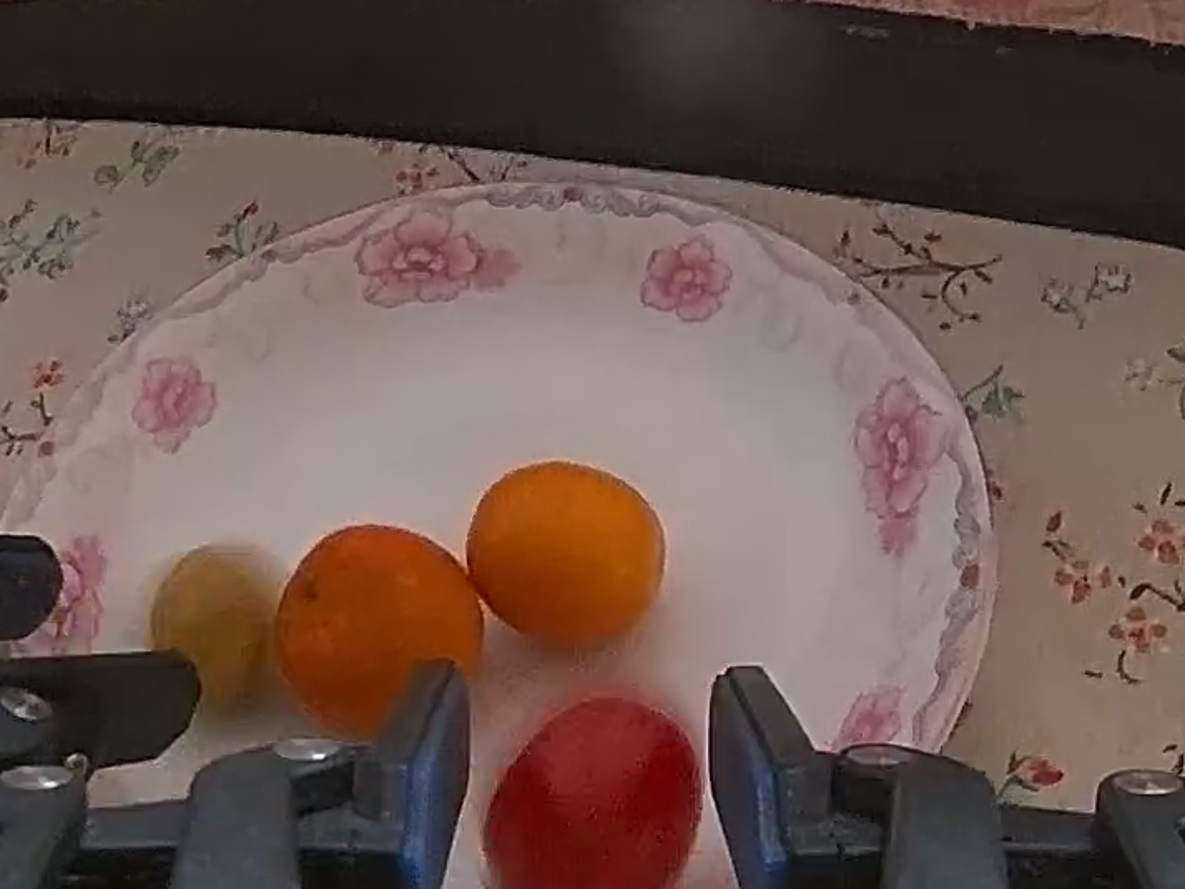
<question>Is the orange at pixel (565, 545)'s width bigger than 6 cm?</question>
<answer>No</answer>
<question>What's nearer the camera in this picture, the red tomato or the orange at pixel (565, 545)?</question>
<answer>The red tomato</answer>
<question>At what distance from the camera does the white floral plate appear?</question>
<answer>27.5 cm</answer>
